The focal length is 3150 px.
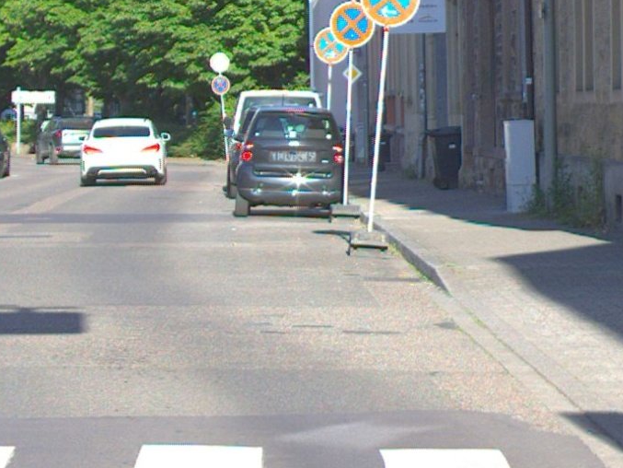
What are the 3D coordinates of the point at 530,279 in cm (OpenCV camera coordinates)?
(179, 37, 2576)

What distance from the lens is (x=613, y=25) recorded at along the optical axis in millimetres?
35974

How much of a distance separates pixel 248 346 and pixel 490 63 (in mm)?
34446

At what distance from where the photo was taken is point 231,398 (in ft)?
52.9

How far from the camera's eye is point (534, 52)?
46.1 m

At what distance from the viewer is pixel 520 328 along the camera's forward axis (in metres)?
20.8

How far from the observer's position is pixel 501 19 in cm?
5067

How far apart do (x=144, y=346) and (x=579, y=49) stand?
61.9 ft

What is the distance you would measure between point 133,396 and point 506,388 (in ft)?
6.51

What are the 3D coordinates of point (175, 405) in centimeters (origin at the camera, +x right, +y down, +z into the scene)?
(-67, 85, 1569)

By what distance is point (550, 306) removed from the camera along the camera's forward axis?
22.9m

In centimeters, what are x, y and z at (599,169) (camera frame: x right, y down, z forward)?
(337, -75, 3683)

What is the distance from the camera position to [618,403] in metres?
15.9

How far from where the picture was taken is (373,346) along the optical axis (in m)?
19.5

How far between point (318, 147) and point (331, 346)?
24.0 m

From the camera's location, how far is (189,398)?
16141 millimetres

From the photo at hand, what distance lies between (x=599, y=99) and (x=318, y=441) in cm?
2411

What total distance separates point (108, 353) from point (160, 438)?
16.5 feet
